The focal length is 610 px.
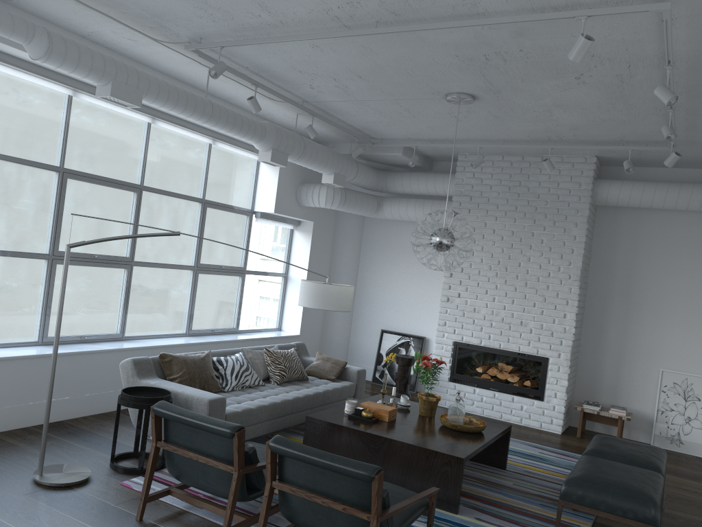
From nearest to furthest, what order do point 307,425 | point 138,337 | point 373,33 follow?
point 373,33 → point 307,425 → point 138,337

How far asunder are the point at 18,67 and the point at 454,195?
4973 millimetres

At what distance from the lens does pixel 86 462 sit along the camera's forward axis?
171 inches

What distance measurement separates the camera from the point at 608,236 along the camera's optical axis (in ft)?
24.3

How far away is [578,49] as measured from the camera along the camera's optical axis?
10.8 ft

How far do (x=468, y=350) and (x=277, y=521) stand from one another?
4297mm

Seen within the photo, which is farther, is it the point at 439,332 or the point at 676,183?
the point at 439,332

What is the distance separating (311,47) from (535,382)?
15.4 ft

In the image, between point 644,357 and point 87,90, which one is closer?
point 87,90

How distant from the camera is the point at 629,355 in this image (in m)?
7.22

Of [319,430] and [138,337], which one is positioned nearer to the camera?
[319,430]

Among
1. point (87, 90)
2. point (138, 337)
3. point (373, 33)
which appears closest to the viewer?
point (373, 33)

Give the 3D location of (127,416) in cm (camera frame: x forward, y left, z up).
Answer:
(557, 205, -140)

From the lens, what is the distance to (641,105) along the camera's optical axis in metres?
4.99

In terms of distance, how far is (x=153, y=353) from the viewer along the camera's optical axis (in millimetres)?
6076

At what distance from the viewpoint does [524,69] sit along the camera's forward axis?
4501 mm

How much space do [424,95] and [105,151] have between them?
19065 mm

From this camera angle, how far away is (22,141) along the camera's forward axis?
18.6m

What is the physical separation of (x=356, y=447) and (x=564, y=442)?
10.2 feet

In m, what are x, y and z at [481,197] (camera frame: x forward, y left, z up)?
(7.59, -1.63, 0.83)

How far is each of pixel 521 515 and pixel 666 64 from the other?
3.19m

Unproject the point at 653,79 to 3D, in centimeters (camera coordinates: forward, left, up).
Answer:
(437, -218, 132)

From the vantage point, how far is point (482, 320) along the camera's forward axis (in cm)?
750
